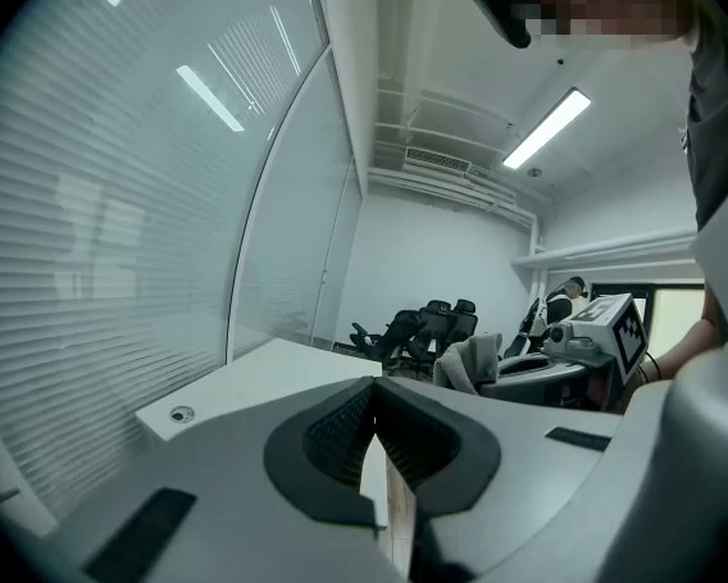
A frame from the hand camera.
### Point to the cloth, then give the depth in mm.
(469, 361), 151 mm

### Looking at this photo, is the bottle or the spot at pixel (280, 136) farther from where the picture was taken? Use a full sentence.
This image doesn't seem to have a bottle in it.

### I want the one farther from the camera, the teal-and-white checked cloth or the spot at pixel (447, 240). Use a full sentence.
I don't see a teal-and-white checked cloth.

